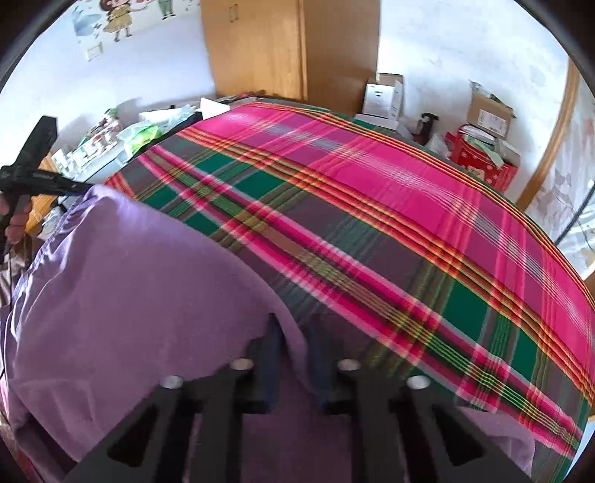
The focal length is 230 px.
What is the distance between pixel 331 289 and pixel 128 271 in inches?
6.13

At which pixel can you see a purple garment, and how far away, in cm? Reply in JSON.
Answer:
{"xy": [130, 290], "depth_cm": 13.6}

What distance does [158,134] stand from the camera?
1.914ft

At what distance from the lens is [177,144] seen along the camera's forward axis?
0.280m

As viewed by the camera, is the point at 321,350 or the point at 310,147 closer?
the point at 321,350

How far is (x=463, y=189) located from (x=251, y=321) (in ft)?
0.833

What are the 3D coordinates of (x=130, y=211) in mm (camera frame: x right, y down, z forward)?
(-165, -49, 180)

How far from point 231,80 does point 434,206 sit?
131.3 centimetres

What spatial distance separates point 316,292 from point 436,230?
0.392ft

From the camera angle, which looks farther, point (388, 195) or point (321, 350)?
point (388, 195)

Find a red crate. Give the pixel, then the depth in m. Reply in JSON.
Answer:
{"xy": [479, 163], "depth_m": 0.589}

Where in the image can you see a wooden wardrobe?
[282, 48]

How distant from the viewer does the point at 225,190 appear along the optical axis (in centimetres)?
20.3

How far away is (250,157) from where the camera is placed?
0.235m

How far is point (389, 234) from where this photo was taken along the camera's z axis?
166mm

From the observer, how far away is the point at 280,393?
0.334 ft

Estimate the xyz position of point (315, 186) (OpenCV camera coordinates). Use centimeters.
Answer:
(1.8, -6.7, 20.0)

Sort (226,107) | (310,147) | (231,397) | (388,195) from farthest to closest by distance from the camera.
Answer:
1. (226,107)
2. (310,147)
3. (388,195)
4. (231,397)

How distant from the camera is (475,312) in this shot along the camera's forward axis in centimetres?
12.5

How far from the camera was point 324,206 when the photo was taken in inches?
7.25
